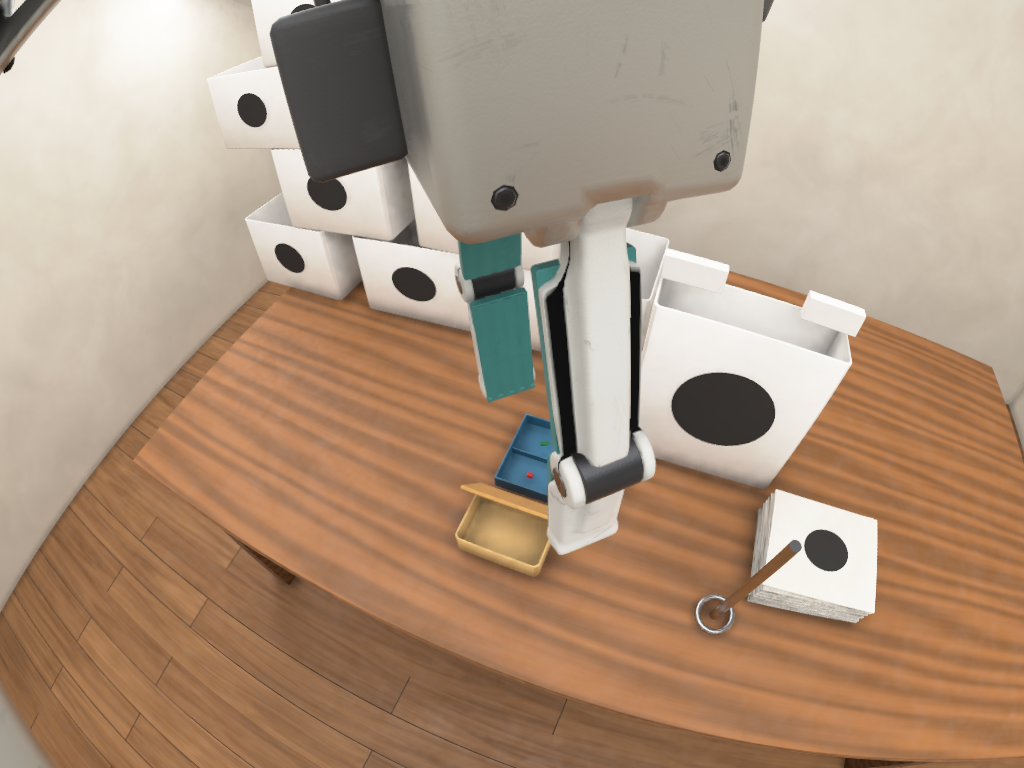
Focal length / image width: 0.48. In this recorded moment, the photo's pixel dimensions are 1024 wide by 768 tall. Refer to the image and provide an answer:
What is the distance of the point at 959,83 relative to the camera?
1074 mm

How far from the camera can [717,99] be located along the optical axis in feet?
0.222

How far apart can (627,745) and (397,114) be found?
4.933ft

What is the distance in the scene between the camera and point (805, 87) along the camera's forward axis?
144.4 centimetres

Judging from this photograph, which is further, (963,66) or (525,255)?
(963,66)

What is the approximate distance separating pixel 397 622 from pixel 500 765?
0.795 metres

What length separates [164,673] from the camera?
114.9 cm

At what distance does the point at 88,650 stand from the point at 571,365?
2.138 metres

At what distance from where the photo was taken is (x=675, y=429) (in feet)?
2.605

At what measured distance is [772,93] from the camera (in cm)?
152.8

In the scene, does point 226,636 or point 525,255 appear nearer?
point 525,255

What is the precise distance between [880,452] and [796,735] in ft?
2.070

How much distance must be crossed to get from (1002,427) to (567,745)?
1.514m

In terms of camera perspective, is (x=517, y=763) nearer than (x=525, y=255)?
No

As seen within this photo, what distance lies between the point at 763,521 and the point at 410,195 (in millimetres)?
955

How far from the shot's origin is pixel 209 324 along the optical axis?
7.247 feet

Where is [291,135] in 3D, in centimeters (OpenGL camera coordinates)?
(-46.0, 51.8, -86.0)

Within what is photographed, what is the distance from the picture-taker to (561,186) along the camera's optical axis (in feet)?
0.234

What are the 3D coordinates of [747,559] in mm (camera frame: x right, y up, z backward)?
(400, -298, -730)

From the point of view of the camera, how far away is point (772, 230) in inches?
77.02

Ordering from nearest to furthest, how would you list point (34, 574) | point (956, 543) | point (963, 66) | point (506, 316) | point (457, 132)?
point (457, 132) → point (506, 316) → point (956, 543) → point (963, 66) → point (34, 574)

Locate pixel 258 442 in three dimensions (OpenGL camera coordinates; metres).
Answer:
(-0.517, -0.119, -0.904)

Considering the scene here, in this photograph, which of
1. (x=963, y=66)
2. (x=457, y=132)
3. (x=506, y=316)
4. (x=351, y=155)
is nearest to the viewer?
(x=457, y=132)
